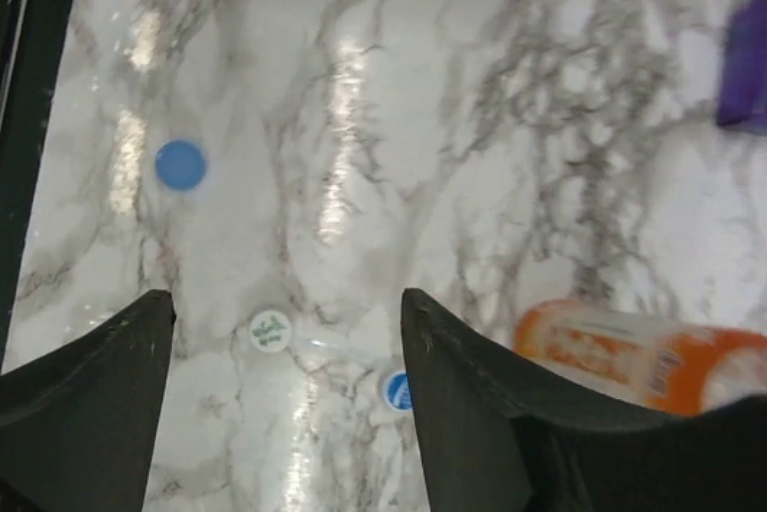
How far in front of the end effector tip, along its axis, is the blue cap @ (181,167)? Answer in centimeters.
around 19.9 centimeters
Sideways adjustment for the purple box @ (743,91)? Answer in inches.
12.4 inches right
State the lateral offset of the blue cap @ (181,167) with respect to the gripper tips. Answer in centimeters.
7.9 centimeters left
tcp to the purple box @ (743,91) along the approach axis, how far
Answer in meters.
around 0.246 meters
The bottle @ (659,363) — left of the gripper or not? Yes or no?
no
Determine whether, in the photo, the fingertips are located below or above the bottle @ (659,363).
above
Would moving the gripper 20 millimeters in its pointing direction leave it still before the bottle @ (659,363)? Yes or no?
yes
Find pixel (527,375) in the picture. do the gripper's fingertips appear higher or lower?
higher
